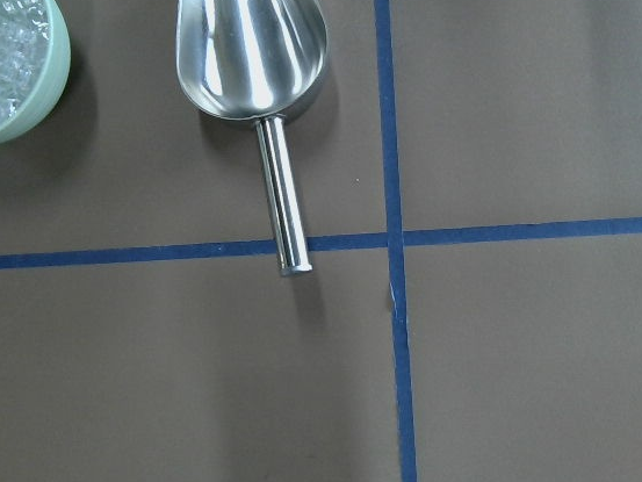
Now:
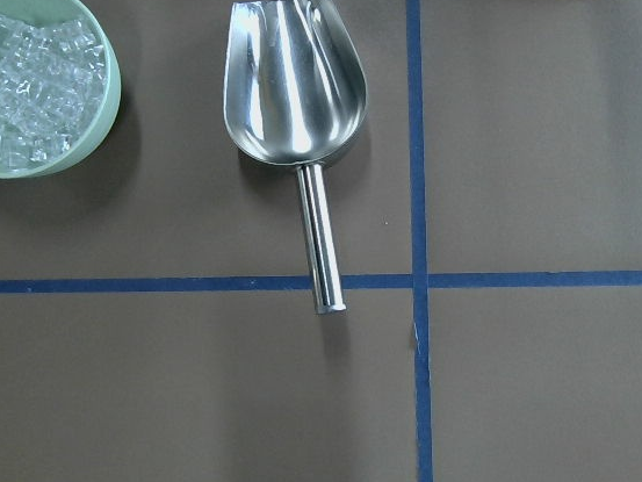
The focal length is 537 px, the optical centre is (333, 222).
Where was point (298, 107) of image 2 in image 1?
[259, 60]
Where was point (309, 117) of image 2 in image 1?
[271, 71]
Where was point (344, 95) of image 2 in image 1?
[306, 45]
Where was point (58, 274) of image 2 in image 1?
[19, 249]
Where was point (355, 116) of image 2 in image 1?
[318, 65]
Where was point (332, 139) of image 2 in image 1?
[295, 92]
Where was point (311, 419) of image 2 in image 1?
[287, 388]
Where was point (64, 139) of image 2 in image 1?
[11, 105]
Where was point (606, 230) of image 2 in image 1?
[591, 177]
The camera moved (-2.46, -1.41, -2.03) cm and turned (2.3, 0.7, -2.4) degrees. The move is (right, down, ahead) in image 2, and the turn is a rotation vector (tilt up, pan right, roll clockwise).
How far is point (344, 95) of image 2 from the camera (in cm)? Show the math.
In image 1: (306, 45)
Lens distortion: small
With the camera's turn undone = (306, 45) rotated by (-2.3, -0.7, 2.4) degrees = (307, 67)
Disparity in x = 307 − 344 = -37 px
Pixels from centre = 307 − 333 = -26 px
Depth = (focal length × move right − pixels from centre × move ahead) / disparity = (537 × (-2.46) − (-26) × (-2.03)) / (-37) = (-1321.02 − 52.78) / (-37) = -1373.8 / (-37) = 37.1 cm
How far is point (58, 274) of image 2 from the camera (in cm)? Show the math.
In image 1: (19, 249)
Lens distortion: small
With the camera's turn undone = (19, 249) rotated by (-2.3, -0.7, 2.4) degrees = (8, 257)
Disparity in x = 8 − 58 = -50 px
Pixels from centre = 8 − 333 = -325 px
Depth = (focal length × move right − pixels from centre × move ahead) / disparity = (537 × (-2.46) − (-325) × (-2.03)) / (-50) = (-1321.02 − 659.75) / (-50) = -1980.77 / (-50) = 39.6 cm
